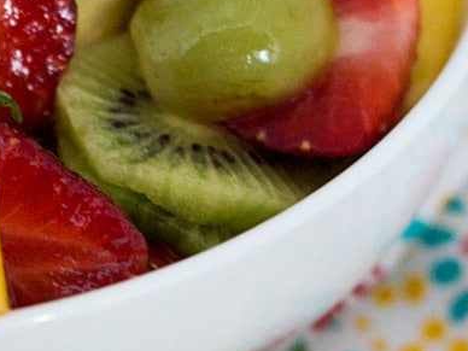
The segment joining the kiwi slice @ <167, 148> and the sliced strawberry @ <47, 217> has a length of 2.7 centimetres.
